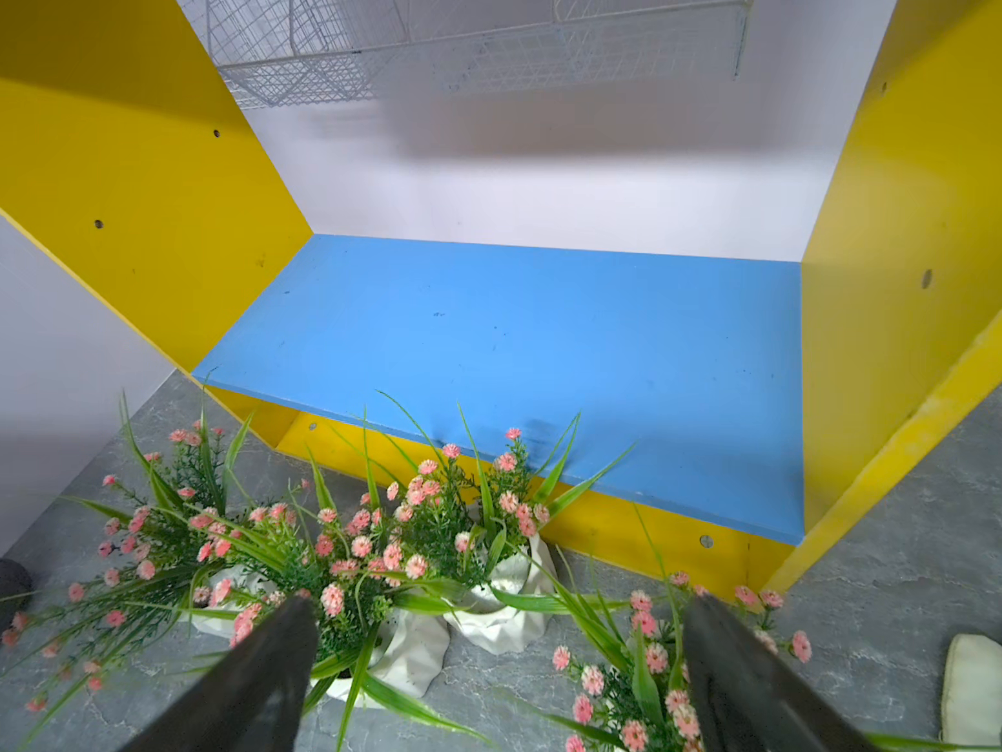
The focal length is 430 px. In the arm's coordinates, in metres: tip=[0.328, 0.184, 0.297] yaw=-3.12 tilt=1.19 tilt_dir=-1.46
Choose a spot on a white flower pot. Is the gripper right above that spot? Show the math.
White flower pot: pixel (494, 625)
Where the gripper would land: (569, 708)
Offset right in the image ≈ -0.051 m
Offset up in the image ≈ 0.049 m
Image right, in the arm's axes = (cos(yaw), sin(yaw)) = (cos(-3.12), sin(-3.12)) = (-1.000, -0.022)
Image up, in the arm's axes = (-sin(yaw), cos(yaw)) = (0.022, -1.000)
Move = offset right × image right + offset up × image up = -0.051 × (-1.000, -0.022) + 0.049 × (0.022, -1.000) = (0.052, -0.048) m
Target = tip + move = (0.328, 0.184) + (0.052, -0.048) = (0.380, 0.136) m
Length of the move = √(0.052² + (-0.048)²) = 0.071 m
Lined up (within 0.02 m)? 0.071 ≥ 0.02, so no
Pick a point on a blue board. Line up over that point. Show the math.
Blue board: pixel (653, 343)
Where the gripper would land: (569, 708)
Offset right in the image ≈ 0.082 m
Offset up in the image ≈ 0.192 m
Image right, in the arm's axes = (cos(yaw), sin(yaw)) = (cos(-3.12), sin(-3.12)) = (-1.000, -0.022)
Image up, in the arm's axes = (-sin(yaw), cos(yaw)) = (0.022, -1.000)
Move = offset right × image right + offset up × image up = 0.082 × (-1.000, -0.022) + 0.192 × (0.022, -1.000) = (-0.078, -0.194) m
Target = tip + move = (0.328, 0.184) + (-0.078, -0.194) = (0.250, -0.010) m
Length of the move = √((-0.078)² + (-0.194)²) = 0.209 m
Lined up to begin with (within 0.02 m)? 0.209 ≥ 0.02, so no
